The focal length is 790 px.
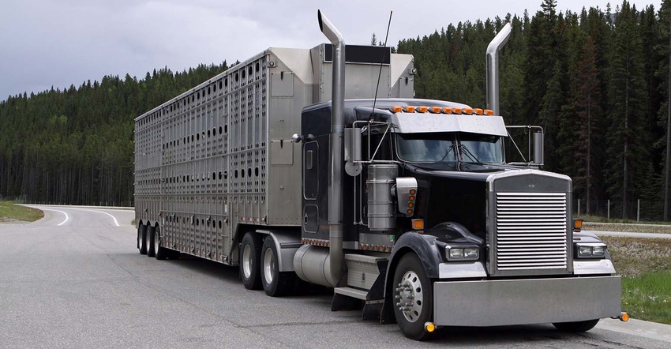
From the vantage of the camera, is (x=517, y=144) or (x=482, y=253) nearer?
(x=482, y=253)

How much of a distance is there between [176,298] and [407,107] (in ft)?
17.5

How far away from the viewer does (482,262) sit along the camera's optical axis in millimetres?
8727

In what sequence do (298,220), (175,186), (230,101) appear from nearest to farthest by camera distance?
1. (298,220)
2. (230,101)
3. (175,186)

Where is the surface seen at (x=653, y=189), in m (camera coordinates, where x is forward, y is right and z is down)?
(64.69, 26.10, 1.20)

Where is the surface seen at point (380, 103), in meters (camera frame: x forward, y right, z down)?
(11.36, 0.65, -1.02)

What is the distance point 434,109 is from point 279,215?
4149 mm

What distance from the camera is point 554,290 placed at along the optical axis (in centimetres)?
876

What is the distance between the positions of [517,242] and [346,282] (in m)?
3.22

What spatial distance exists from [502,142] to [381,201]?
2.04 metres

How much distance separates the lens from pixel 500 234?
8.72 m

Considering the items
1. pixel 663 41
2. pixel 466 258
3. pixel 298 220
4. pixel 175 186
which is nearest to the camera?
pixel 466 258

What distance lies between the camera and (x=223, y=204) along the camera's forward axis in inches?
640

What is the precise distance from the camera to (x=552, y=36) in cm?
6469

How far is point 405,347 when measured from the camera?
28.5 ft

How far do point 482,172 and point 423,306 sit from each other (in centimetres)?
178

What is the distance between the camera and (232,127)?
1581cm

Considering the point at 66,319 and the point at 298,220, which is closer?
the point at 66,319

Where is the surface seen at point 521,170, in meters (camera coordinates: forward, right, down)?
(9.05, 2.14, -0.05)

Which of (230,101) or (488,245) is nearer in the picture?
(488,245)

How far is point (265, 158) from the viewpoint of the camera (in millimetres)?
13766

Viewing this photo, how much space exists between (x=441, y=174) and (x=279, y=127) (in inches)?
188

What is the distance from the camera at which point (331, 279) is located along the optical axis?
11242 mm
